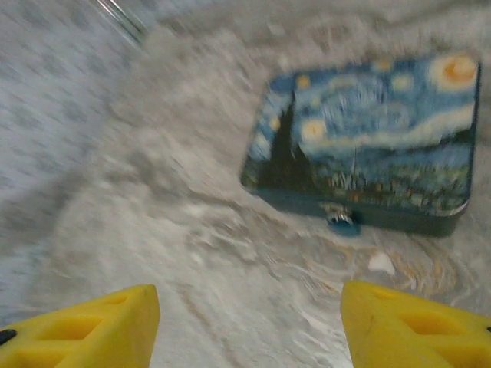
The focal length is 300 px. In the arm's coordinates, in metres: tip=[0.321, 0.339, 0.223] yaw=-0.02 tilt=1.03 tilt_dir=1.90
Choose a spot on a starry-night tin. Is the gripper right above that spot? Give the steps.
Starry-night tin: at (367, 143)
Spot straight below the gripper: (370, 325)
Gap right in the picture ~ 0.037 m
Gap up in the picture ~ 0.122 m
Picture right, in the arm's axes = (cos(yaw), sin(yaw)) = (cos(-0.02), sin(-0.02)) = (1.000, -0.020)
Picture up, in the arm's axes = (-sin(yaw), cos(yaw)) = (0.020, 1.000)
Move = gap right * picture right + gap up * picture up = 0.037 * (1.000, -0.020) + 0.122 * (0.020, 1.000) = (0.039, 0.121) m
New position = tip + move = (0.321, 0.339) + (0.039, 0.121) = (0.360, 0.460) m
Distance to move = sqrt(0.039**2 + 0.121**2) = 0.127 m
Lined up (within 0.02 m)? 0.127 >= 0.02, so no
